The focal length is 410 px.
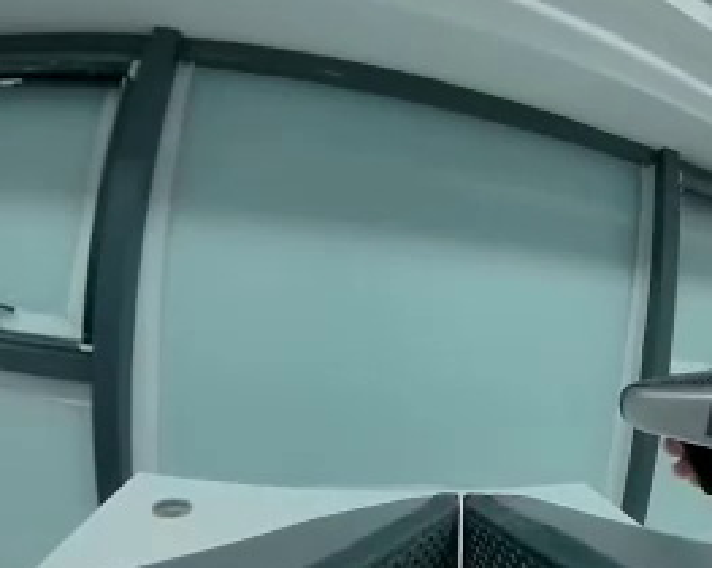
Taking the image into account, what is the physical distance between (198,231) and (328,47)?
0.608m

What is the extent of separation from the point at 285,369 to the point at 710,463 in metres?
1.043

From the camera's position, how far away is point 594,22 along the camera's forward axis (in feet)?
2.936

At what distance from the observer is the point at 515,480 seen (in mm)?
1186

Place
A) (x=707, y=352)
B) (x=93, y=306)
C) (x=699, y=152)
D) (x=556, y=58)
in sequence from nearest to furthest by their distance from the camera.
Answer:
(x=556, y=58), (x=93, y=306), (x=699, y=152), (x=707, y=352)

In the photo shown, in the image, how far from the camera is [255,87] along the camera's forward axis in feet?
3.746

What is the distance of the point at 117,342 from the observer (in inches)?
39.79

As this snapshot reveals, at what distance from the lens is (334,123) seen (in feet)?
3.806

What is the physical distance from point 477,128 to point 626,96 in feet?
1.519

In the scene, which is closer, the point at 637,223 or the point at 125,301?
the point at 125,301

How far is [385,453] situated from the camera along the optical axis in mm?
1150

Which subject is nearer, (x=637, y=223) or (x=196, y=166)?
(x=196, y=166)

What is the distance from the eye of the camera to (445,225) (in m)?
1.181

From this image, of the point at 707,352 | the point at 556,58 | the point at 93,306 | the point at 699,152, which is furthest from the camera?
the point at 707,352

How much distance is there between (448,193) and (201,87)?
0.781 metres

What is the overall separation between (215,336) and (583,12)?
1343mm

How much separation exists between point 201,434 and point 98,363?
1.078 feet

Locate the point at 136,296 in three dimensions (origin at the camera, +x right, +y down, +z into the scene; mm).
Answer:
(-589, 30, 1082)

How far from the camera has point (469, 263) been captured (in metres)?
1.184

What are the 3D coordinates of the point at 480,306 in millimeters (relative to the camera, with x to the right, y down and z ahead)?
(371, 69, 1184)

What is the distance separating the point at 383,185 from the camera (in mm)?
1168

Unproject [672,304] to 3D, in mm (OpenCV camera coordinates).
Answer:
(1105, 69, 1158)
